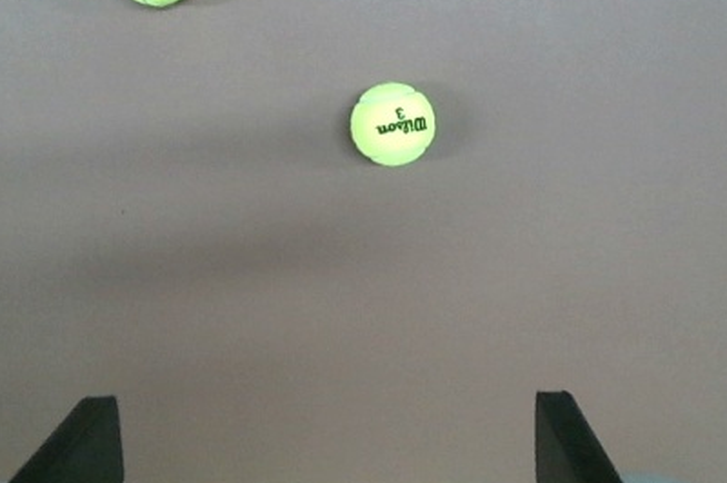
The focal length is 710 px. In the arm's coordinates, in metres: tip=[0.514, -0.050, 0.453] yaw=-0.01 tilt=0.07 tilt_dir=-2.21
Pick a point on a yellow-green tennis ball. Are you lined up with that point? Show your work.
Yellow-green tennis ball: at (393, 118)
Where the gripper would land: (377, 138)
Gap right in the image ~ 0.012 m
Gap up in the image ~ 0.016 m
Image right, in the arm's axes = (cos(yaw), sin(yaw)) = (cos(-0.01), sin(-0.01)) = (1.000, -0.010)
Image up, in the arm's axes = (-sin(yaw), cos(yaw)) = (0.010, 1.000)
Move = gap right * image right + gap up * image up = 0.012 * (1.000, -0.010) + 0.016 * (0.010, 1.000) = (0.012, 0.016) m
New position = tip + move = (0.514, -0.050) + (0.012, 0.016) = (0.526, -0.034) m
Distance to move = sqrt(0.012**2 + 0.016**2) = 0.02000 m
Lined up (within 0.02 m)? 0.02000 >= 0.02, so no
